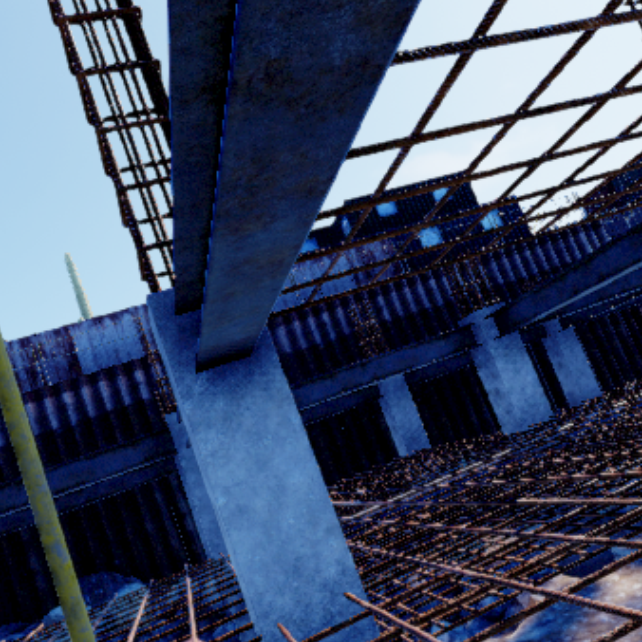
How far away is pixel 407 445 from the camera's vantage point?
1403 centimetres

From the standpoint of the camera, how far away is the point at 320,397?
29.6 ft

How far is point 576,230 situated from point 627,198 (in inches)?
733

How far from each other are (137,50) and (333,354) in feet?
50.1

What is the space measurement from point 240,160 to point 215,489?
236cm

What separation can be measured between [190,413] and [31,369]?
18.2 meters

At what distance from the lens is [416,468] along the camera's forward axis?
9739 mm

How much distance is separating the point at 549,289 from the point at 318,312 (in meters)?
11.7

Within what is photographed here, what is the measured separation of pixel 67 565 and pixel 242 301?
1.51 m

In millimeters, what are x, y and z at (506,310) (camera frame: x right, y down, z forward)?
(2862, -132, 9361)

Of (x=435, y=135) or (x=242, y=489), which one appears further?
(x=242, y=489)

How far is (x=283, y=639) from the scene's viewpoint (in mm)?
3161

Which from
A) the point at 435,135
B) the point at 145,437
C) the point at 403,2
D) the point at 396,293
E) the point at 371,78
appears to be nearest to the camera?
the point at 403,2

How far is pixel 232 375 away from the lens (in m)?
3.51

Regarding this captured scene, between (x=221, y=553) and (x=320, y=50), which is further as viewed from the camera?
(x=221, y=553)

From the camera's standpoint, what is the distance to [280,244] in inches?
77.5

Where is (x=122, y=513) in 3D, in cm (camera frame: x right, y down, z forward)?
(-546, 536, 1651)

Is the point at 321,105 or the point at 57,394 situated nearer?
the point at 321,105

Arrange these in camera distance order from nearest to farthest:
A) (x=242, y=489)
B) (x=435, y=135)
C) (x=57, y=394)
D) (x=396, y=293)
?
(x=435, y=135) < (x=242, y=489) < (x=57, y=394) < (x=396, y=293)

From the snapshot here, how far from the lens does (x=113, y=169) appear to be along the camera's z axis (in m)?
3.94

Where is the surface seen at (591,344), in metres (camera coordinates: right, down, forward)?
(9.63, 0.91, 21.43)

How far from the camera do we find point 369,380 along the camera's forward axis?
927cm

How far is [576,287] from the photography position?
7.81m
